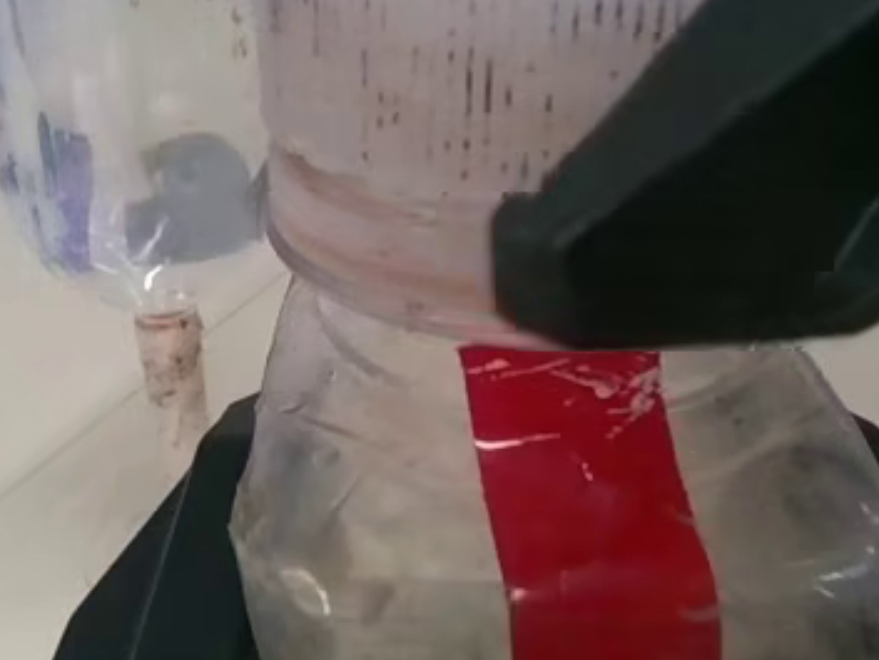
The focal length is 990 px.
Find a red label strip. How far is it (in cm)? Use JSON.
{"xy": [593, 524], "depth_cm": 5.8}
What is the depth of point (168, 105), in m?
0.222
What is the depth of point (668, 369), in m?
0.062
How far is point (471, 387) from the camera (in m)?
0.061
